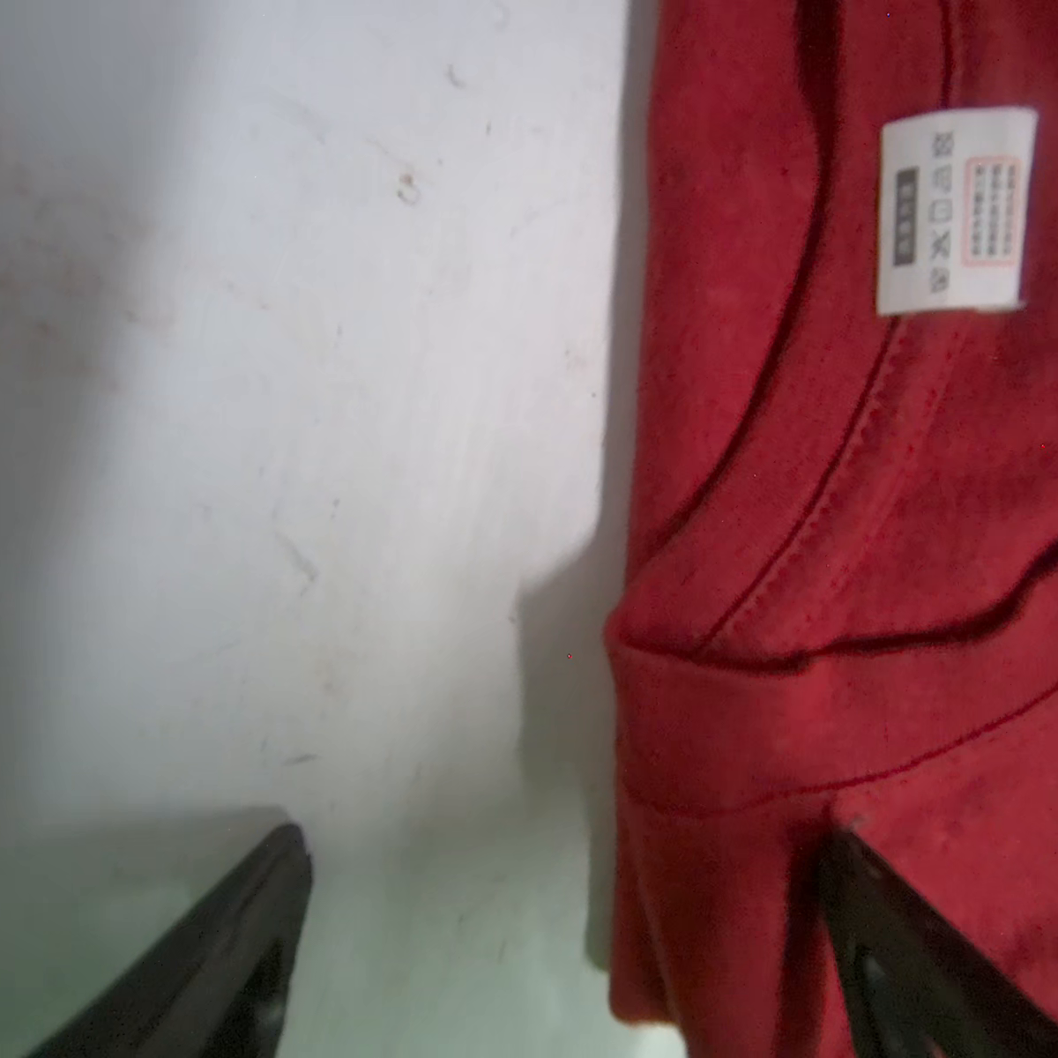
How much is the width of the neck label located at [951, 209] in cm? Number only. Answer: 2.1
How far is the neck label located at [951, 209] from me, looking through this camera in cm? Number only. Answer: 8.5
